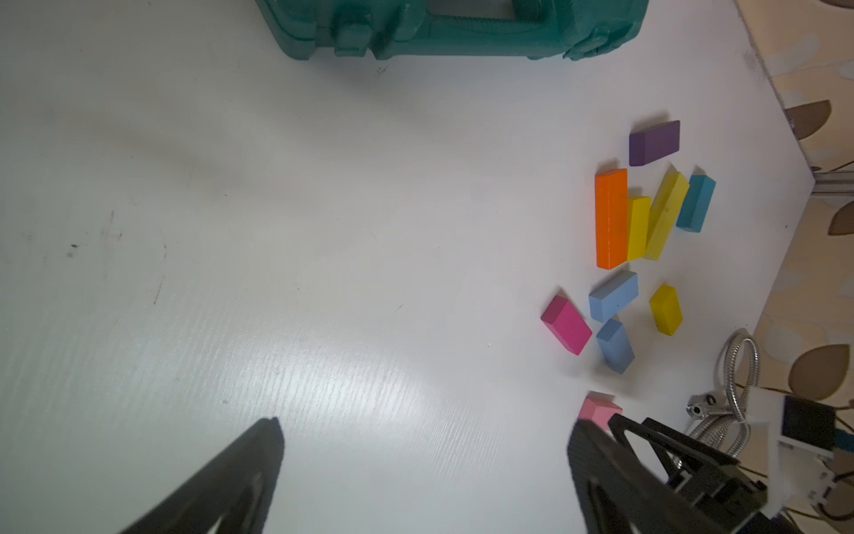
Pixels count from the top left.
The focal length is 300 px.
> gripper cam: up or down to line up with the purple block located at column 654, row 143?
[a] down
[b] up
[b] up
> Along the line the hand is pointing, how far ahead of the fingertips does the purple block located at column 654, row 143 lie?
[a] 25.1 centimetres
[b] 13.2 centimetres
[c] 3.7 centimetres
[d] 6.9 centimetres
[a] 25.1 centimetres
> Say whether the teal block located at column 696, row 203 is less than 20 centimetres from the pincer tips.
[a] No
[b] Yes
[a] No
> does the orange block located at column 610, row 224 fall within 20 centimetres of gripper tips
[a] Yes
[b] No
[b] No
> Operator check: the purple block located at column 654, row 143 left or right of TCP?
[a] right
[b] left
[a] right
